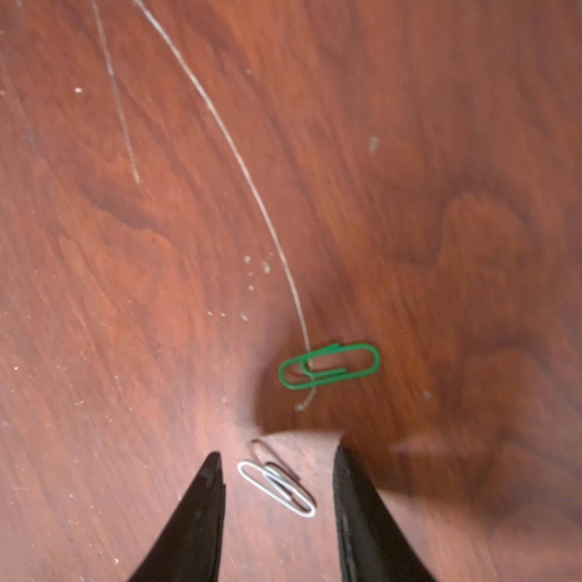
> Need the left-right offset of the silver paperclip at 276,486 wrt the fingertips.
left 0.3 cm
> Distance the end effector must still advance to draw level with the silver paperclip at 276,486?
0.5 cm
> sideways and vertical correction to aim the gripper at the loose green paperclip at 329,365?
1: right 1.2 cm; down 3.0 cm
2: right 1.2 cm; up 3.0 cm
2: right 1.2 cm; up 3.0 cm
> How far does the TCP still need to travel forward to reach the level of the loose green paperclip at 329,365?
0.8 cm
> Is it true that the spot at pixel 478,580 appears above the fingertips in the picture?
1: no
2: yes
1: no
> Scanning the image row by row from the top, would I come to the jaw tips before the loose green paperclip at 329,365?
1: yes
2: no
2: no
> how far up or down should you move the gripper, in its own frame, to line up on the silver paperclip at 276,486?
down 1.4 cm
